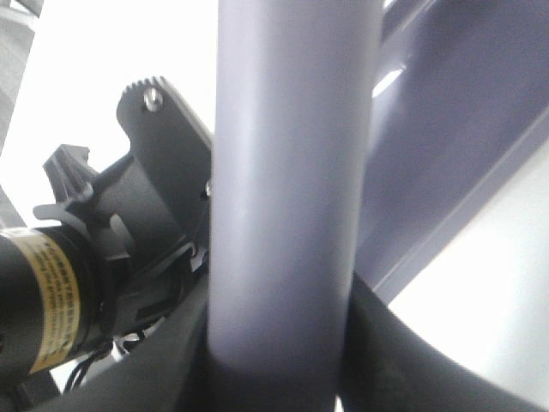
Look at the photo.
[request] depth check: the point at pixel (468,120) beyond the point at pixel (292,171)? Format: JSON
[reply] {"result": true}
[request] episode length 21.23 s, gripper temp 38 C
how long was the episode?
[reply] 21.23 s
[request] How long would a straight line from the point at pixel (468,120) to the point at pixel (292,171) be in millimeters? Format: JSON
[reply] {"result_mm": 159}
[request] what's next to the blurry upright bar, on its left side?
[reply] a black mechanical part
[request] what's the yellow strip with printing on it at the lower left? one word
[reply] Label
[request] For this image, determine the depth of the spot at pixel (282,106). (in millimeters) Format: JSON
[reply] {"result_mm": 74}
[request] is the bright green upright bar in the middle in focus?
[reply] The upright bar is greyish purple, not bright green, and it's out of focus.
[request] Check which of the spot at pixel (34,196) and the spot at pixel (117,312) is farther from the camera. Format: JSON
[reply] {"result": "spot at pixel (34,196)"}
